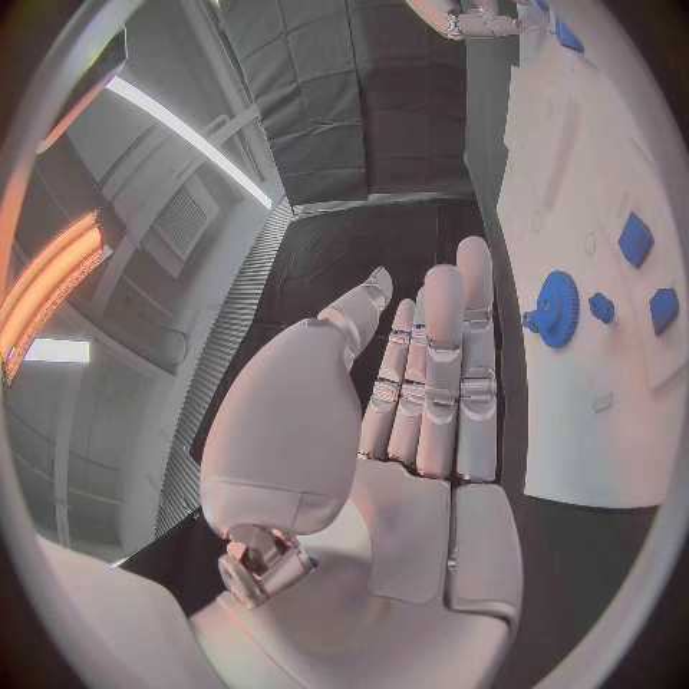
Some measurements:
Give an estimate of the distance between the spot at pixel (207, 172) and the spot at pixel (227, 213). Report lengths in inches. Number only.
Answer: 17.2
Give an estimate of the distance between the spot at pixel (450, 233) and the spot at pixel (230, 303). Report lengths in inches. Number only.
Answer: 56.7
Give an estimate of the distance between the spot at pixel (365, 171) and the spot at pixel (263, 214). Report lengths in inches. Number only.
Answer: 44.9
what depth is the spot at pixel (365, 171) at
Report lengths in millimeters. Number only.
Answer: 1032
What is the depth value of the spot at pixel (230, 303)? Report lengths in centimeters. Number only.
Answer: 123.6
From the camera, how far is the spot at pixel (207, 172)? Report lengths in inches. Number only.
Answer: 55.7
